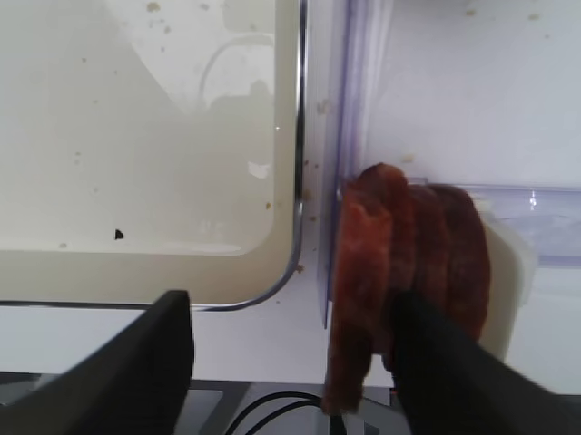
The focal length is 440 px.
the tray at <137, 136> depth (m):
0.17
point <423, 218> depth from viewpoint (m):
0.13
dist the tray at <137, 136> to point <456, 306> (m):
0.13
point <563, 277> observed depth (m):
0.19
